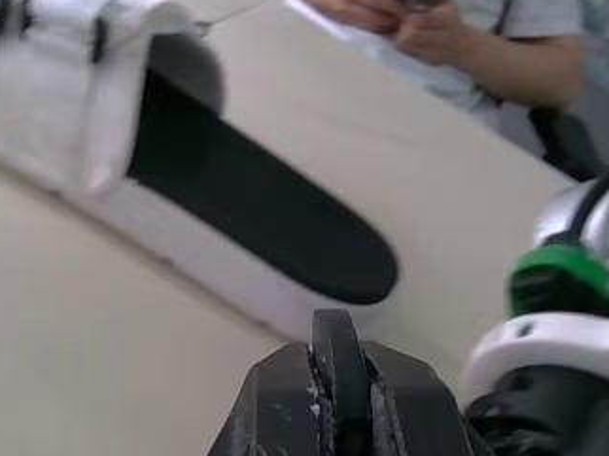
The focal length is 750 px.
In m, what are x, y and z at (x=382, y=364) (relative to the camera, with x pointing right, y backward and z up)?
(0.009, -0.084, -0.016)

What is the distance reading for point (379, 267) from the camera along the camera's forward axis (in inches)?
11.89

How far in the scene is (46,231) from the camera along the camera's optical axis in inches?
10.61

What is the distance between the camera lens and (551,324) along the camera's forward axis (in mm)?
190

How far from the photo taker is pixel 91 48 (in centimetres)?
26.3

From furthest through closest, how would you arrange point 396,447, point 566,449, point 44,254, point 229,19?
1. point 229,19
2. point 44,254
3. point 566,449
4. point 396,447

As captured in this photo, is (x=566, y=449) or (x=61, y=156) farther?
(x=61, y=156)

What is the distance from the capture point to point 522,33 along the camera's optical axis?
43.46 inches

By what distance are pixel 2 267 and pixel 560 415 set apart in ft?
0.588

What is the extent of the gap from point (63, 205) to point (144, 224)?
34mm

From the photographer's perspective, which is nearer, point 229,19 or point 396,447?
point 396,447

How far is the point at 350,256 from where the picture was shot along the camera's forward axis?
0.299 metres

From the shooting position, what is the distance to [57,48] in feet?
0.867

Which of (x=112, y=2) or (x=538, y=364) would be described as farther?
(x=112, y=2)

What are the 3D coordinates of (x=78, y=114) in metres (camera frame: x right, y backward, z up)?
(-0.082, -0.270, 0.041)

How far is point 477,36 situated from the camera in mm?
1010

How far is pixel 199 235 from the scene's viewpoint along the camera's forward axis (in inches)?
10.88

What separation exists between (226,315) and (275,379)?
0.673 feet

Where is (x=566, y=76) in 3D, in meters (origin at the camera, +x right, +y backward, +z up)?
(0.375, -1.115, 0.214)

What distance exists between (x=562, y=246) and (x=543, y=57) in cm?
95.0

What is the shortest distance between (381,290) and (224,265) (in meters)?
0.062

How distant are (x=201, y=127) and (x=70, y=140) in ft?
0.211

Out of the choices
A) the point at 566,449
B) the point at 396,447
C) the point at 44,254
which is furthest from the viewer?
the point at 44,254
